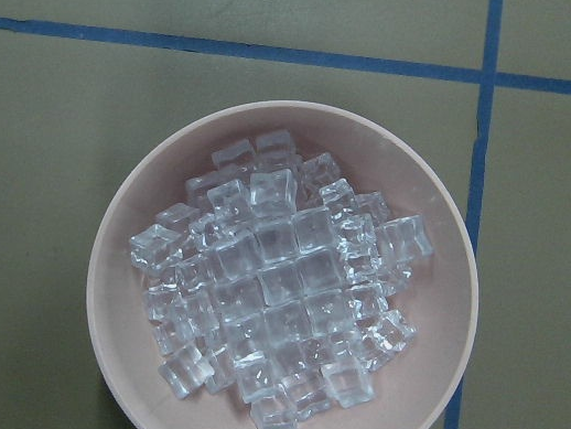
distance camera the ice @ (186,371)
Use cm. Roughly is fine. 31 cm.
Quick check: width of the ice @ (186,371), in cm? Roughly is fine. 3 cm.
